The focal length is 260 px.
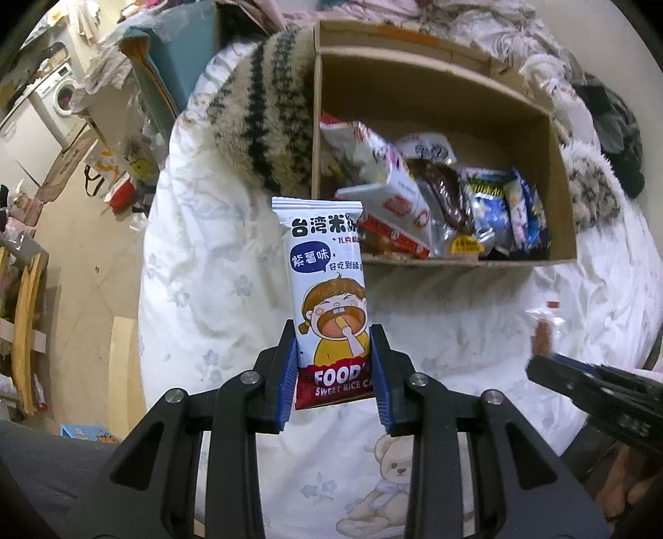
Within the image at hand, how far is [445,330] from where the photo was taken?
23.1 cm

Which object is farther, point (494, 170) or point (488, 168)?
point (488, 168)

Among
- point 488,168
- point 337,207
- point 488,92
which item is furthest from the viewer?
point 488,168

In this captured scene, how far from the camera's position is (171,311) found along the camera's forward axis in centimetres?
22.5

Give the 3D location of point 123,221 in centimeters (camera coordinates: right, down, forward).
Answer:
(-89.6, -19.1, 80.6)

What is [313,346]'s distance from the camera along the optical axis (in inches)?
3.91

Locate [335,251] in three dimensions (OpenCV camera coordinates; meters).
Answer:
(0.001, -0.006, 0.108)

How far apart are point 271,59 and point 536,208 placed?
38.1cm

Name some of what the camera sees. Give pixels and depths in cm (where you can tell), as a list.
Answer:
- white rice cake packet (327, 299): 10.3 cm
- cardboard box (435, 100): 22.0 cm
- striped fuzzy pillow (265, 112): 23.8 cm
- white floral bedsheet (216, 299): 23.0 cm
- washing machine (58, 100)

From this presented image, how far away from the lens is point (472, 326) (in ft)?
0.765

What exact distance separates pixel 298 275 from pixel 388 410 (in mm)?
62

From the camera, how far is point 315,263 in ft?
0.345

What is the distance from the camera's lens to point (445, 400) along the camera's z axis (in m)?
0.065

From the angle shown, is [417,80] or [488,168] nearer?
[417,80]

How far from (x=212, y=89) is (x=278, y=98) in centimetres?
29.6

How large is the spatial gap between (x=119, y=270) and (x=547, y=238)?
3.900 feet

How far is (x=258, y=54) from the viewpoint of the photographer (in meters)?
0.260

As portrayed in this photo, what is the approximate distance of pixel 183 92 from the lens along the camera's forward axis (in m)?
0.351
